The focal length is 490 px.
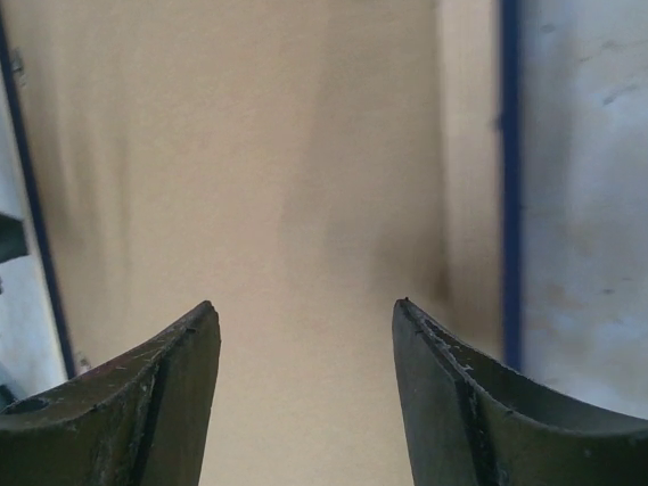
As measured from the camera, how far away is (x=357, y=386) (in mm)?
185

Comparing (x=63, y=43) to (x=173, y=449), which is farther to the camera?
(x=63, y=43)

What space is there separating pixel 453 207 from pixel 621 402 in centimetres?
7.1

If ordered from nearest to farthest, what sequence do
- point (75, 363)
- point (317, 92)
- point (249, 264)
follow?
point (317, 92)
point (249, 264)
point (75, 363)

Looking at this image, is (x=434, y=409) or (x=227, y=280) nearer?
(x=434, y=409)

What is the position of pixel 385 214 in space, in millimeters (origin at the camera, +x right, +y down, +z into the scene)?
(20, -9, 160)

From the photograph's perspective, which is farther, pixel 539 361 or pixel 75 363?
pixel 75 363

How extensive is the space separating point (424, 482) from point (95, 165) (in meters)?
0.246

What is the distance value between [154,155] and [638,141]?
0.195 m

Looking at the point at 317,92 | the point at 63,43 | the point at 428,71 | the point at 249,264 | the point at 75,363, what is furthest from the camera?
the point at 75,363

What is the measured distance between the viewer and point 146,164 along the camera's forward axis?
0.788ft

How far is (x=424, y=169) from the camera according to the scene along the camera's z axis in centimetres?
14.7

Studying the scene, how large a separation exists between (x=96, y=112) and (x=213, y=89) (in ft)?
0.333

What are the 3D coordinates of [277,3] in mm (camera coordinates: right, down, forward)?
(-16, -83, 170)

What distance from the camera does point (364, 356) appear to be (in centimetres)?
18.0

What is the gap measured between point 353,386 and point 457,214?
8.0 cm

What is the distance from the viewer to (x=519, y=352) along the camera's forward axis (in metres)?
0.151

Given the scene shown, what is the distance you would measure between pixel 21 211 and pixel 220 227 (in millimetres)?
233

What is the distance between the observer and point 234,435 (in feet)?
0.807

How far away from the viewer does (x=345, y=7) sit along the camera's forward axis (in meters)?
0.153

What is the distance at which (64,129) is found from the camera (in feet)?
0.957

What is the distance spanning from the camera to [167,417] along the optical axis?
0.303ft

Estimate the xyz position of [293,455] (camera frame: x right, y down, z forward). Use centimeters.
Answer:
(-1.4, 9.5, 21.9)
